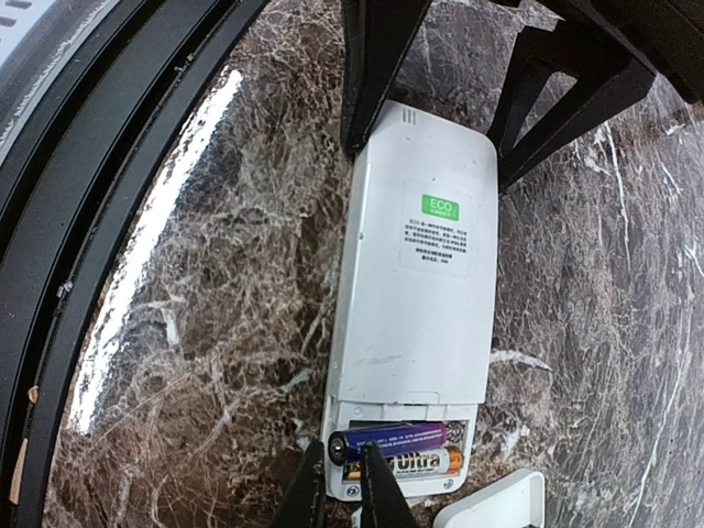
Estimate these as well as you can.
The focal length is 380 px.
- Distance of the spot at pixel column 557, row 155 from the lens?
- That's 17.4 cm.
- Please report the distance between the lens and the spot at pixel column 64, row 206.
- Roughly 10.0 cm.
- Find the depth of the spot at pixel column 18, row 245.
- Estimated at 9.3 cm.
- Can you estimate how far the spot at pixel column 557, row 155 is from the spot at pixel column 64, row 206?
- About 22.3 cm.
